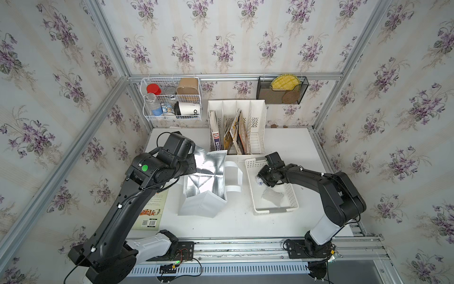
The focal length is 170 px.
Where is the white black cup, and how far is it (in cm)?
(182, 108), 95.1 cm
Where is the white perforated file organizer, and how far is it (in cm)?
(236, 125), 95.6 cm
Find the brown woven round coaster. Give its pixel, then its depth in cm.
(291, 96), 98.3 cm
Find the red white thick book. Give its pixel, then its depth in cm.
(215, 133), 86.3 cm
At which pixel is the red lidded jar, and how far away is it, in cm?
(153, 88), 93.1 cm
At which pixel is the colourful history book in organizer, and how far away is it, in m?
(242, 145), 0.954 m
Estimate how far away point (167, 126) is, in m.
1.255
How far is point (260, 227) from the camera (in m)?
0.817
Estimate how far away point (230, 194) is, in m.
0.911
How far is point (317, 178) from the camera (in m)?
0.537
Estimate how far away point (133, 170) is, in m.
0.395
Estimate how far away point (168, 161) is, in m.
0.443
